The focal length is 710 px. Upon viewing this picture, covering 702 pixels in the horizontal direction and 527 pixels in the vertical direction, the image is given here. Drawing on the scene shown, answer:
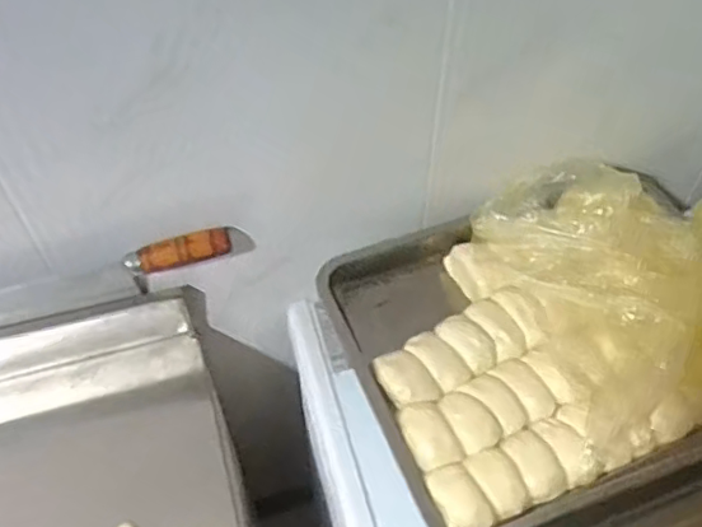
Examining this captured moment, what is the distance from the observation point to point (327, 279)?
2.537 feet

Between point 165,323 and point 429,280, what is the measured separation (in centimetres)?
30.9

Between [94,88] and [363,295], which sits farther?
[363,295]

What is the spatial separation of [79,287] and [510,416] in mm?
461

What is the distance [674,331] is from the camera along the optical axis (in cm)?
63.5

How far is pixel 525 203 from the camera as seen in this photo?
0.74m

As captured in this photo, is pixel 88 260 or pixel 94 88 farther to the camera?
pixel 88 260

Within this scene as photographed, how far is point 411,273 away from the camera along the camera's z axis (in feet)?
2.71

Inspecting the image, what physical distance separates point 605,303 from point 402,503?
27.9cm

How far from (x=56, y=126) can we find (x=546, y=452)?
520 millimetres

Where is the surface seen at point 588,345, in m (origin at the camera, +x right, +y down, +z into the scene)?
(0.237, 0.082, 0.696)

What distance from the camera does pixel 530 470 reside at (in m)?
0.63

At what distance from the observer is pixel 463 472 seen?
63.0cm

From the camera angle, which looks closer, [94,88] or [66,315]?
[94,88]

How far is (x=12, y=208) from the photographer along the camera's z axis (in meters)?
0.66

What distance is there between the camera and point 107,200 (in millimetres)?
694

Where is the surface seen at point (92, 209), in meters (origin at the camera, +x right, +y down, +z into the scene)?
(-0.248, -0.052, 0.692)

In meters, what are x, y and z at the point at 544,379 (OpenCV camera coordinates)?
(0.191, 0.115, 0.690)

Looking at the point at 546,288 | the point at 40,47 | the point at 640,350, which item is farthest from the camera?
the point at 546,288

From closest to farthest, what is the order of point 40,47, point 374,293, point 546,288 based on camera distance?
point 40,47 < point 546,288 < point 374,293

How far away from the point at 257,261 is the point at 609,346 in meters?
0.39

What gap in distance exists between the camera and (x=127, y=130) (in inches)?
26.22

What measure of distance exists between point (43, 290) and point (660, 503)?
0.64m
